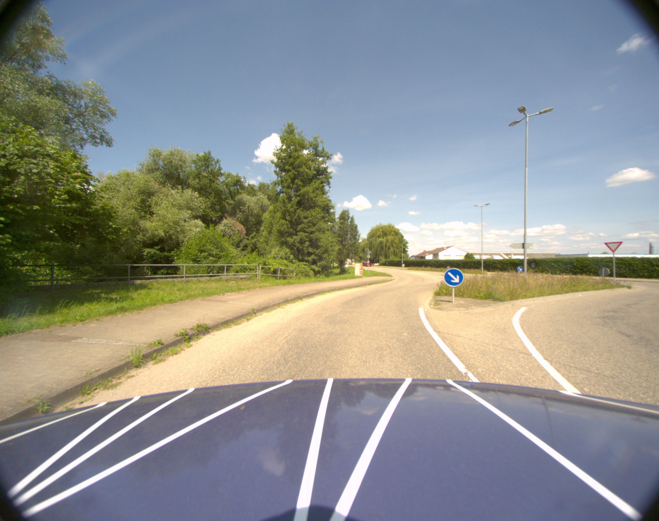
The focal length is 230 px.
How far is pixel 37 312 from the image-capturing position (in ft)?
21.1

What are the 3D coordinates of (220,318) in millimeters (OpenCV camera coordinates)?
(-2996, 1503, 6279)

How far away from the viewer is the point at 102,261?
67.7 ft

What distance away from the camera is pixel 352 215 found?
119ft

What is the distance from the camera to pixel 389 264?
261ft

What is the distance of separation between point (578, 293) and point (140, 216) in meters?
40.2

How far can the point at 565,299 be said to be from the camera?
1050 cm

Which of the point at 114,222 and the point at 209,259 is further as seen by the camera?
the point at 209,259

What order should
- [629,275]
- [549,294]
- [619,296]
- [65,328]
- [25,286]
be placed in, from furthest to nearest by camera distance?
[629,275] → [619,296] → [549,294] → [25,286] → [65,328]

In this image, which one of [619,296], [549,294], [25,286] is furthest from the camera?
[619,296]

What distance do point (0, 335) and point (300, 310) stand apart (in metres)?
6.21

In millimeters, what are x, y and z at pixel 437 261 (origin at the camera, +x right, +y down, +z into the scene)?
(24946, -322, 54020)

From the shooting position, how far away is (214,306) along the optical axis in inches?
304

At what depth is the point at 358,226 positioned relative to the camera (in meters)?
35.4

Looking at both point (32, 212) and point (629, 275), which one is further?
point (629, 275)

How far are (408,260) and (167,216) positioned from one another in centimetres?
5748

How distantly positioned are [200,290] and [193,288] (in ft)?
2.82

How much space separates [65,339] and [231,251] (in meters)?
17.9

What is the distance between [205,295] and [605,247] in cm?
2486

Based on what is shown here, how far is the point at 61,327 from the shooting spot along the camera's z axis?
4840 mm

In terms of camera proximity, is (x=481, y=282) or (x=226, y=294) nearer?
(x=226, y=294)

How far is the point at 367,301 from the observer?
10.0 m

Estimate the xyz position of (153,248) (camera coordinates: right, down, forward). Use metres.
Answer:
(-23.54, -1.99, 30.71)
